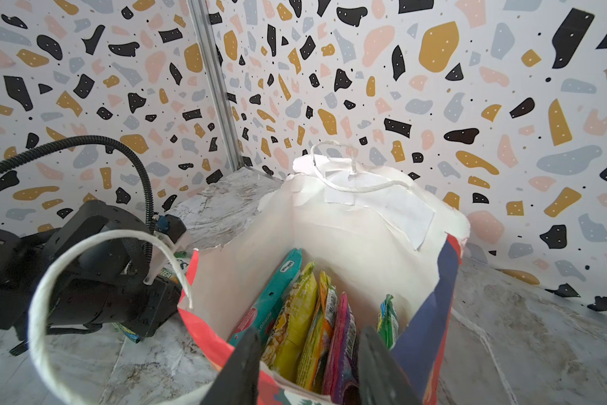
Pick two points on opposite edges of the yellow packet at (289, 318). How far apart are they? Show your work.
True size ≈ 3.4 cm
Opposite edges: (278, 315), (310, 324)
Apparent size = √((310 - 278)² + (324 - 315)²) = 33 px
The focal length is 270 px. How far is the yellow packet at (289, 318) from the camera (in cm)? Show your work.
Distance = focal length · true size / apparent size = 270 · 3.4 / 33 = 27.8 cm
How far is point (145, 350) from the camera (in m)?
0.411
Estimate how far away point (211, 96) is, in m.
0.787
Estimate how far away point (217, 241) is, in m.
0.594
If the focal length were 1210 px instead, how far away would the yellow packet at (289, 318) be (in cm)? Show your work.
Distance = focal length · true size / apparent size = 1210 · 3.4 / 33 = 124.7 cm
